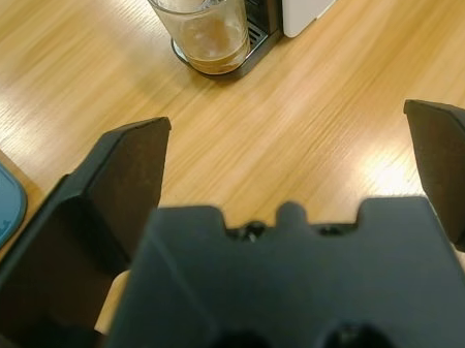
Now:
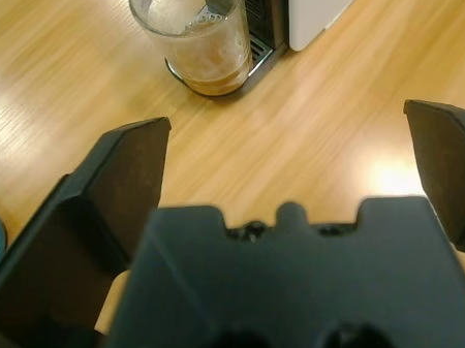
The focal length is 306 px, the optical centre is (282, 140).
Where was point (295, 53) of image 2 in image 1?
[288, 39]
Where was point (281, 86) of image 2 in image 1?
[276, 69]
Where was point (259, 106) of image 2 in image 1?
[256, 87]
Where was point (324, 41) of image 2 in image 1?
[316, 29]
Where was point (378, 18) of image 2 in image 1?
[365, 8]
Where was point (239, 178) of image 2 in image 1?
[237, 149]
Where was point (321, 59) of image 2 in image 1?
[313, 45]
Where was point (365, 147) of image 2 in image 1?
[352, 122]
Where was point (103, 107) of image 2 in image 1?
[115, 88]
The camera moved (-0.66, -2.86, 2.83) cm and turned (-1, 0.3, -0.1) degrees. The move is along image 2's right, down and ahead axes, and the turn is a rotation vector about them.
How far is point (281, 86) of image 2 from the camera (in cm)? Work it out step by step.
In image 1: (276, 69)
Lens distortion: small
With the camera's turn undone = (276, 69) rotated by (1, -0.3, 0.1) degrees = (274, 63)
Parallax in y = 63 - 86 = -23 px
Pixels from centre = 63 - 140 = -77 px
Depth = (focal length × move down - pixels from centre × move ahead) / parallax = (306 × (-2.86) - (-77) × 2.83) / (-23) = (-875.16 - (-217.91)) / (-23) = -657.25 / (-23) = 28.6 cm
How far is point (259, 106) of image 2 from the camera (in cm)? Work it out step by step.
In image 1: (256, 87)
Lens distortion: small
With the camera's turn undone = (256, 87) rotated by (1, -0.3, 0.1) degrees = (254, 81)
Parallax in y = 81 - 106 = -25 px
Pixels from centre = 81 - 140 = -59 px
Depth = (focal length × move down - pixels from centre × move ahead) / parallax = (306 × (-2.86) - (-59) × 2.83) / (-25) = (-875.16 - (-166.97)) / (-25) = -708.19 / (-25) = 28.3 cm
